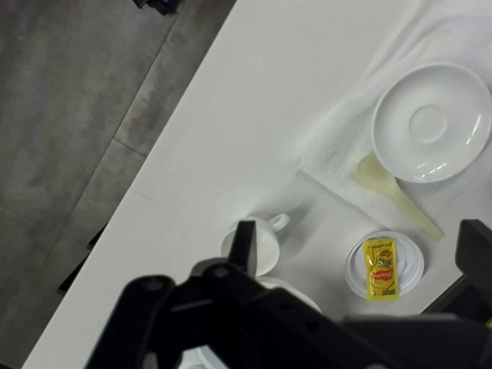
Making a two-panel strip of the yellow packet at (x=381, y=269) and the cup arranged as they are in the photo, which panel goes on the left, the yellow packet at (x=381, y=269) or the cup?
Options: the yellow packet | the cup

the cup

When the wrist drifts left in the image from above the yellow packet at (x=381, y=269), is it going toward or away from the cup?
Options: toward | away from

toward

